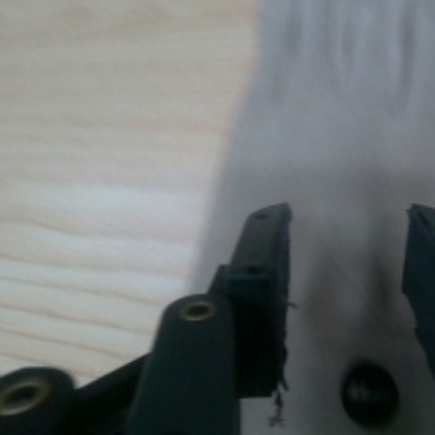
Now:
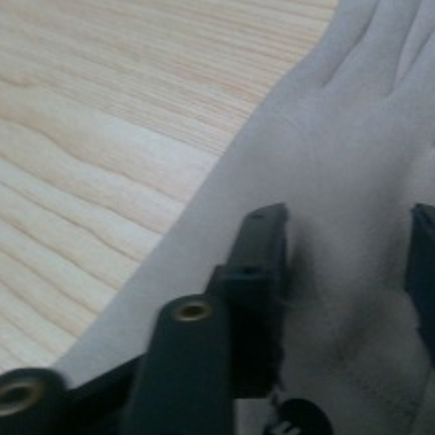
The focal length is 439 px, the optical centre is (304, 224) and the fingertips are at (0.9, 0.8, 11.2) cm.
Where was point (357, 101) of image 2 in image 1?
[312, 112]
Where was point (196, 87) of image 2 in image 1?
[160, 137]
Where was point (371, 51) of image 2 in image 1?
[308, 63]
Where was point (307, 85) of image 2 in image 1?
[263, 103]
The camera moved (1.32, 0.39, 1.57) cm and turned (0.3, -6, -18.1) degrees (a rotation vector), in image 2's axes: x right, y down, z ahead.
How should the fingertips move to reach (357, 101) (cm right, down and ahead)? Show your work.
In image 1: (312, 112)
Lens distortion: small
With the camera's turn undone = (312, 112) rotated by (-0.3, 6, 18.1) degrees = (392, 128)
Disparity in x = 392 - 357 = 35 px
Pixels from centre = 392 - 304 = 88 px
Depth = (focal length · move right - pixels from centre · move ahead) / disparity = (439 · 1.32 - 88 · 1.57) / 35 = (579.48 - 138.16) / 35 = 441.32 / 35 = 12.6 cm
Right of the camera = (x - centre x) · depth / focal length = (357 - 304) · 12.6 / 439 = 1.5 cm
Down from the camera = (y - centre y) · depth / focal length = (101 - 224) · 12.6 / 439 = -3.5 cm
Offset = (right, down, depth) - fingertips = (1.5, -3.5, 12.6) - (0.9, 0.8, 11.2) = (0.6, -4.3, 1.4) cm
Between the fingers? no
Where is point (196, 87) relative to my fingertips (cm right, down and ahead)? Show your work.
In image 1: (160, 137)
Lens distortion: small
With the camera's turn undone = (160, 137) rotated by (-0.3, 6, 18.1) degrees = (241, 109)
Disparity in x = 241 - 196 = 45 px
Pixels from centre = 241 - 304 = -63 px
Depth = (focal length · move right - pixels from centre · move ahead) / disparity = (439 · 1.32 - (-63) · 1.57) / 45 = (579.48 - (-98.91)) / 45 = 678.39 / 45 = 15.1 cm
Right of the camera = (x - centre x) · depth / focal length = (196 - 304) · 15.1 / 439 = -3.7 cm
Down from the camera = (y - centre y) · depth / focal length = (87 - 224) · 15.1 / 439 = -4.7 cm
Offset = (right, down, depth) - fingertips = (-3.7, -4.7, 15.1) - (0.9, 0.8, 11.2) = (-4.6, -5.5, 3.9) cm
Between the fingers? no
